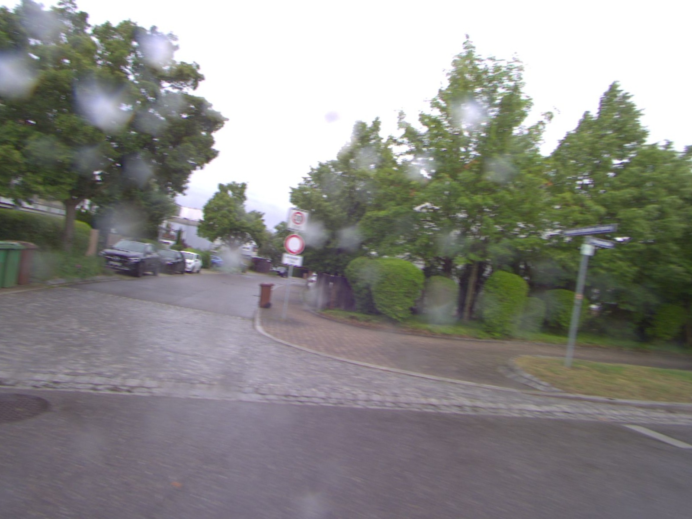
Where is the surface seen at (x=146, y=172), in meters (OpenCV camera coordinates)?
(-7.18, -2.99, 15.19)

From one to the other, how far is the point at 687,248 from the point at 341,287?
13.9m

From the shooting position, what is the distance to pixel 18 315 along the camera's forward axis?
7281 millimetres

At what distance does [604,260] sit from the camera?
14482 mm

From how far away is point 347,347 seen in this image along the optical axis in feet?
31.1

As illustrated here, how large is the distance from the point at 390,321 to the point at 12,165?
450 inches

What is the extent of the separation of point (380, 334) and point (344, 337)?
81.0 inches

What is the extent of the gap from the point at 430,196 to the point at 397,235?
2.51 m

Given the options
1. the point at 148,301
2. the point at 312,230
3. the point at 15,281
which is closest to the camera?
the point at 15,281

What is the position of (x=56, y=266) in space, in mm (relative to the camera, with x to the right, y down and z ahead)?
(-8516, 205, 12240)

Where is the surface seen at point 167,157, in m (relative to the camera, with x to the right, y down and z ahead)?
(-7.19, -3.96, 17.02)

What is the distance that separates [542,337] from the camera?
1443 cm

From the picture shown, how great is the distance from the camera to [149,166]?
46.7ft

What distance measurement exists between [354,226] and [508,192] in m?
10.1

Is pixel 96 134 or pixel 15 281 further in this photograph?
pixel 96 134

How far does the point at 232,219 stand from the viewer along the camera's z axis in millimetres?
43067

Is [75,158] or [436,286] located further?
[436,286]

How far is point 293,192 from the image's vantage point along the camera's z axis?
23.4 m

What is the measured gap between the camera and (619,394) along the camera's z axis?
7.28 m

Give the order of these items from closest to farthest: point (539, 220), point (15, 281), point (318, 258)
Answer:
point (15, 281) → point (539, 220) → point (318, 258)

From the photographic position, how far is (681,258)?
15443 millimetres

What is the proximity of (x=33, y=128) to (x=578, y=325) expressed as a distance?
1772cm
